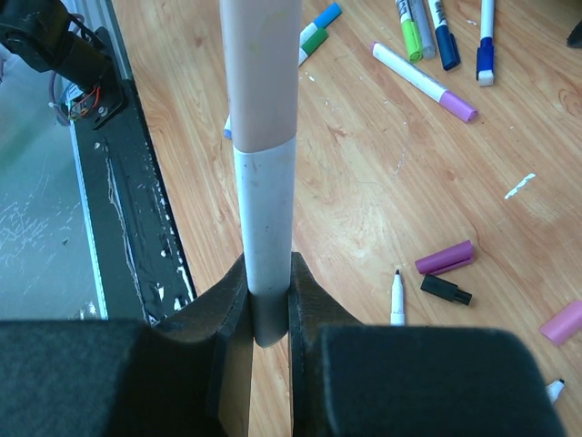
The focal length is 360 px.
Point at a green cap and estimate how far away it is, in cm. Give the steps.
Location: (320, 35)
Edge pixels: (305, 51), (325, 30)
Size in the image = √((325 − 305)² + (51 − 30)²) = 29 px
Real size ≈ 3.0 cm
Depth = focal length × real size ÷ size in the image = 360 × 3.0 ÷ 29 = 37.2 cm
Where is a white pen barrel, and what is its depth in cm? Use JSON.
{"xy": [259, 27], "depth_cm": 5.0}
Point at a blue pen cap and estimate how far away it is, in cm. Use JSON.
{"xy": [446, 38], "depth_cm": 30.3}
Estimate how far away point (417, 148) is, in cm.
30.0
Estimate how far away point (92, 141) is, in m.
0.514
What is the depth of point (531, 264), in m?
0.242
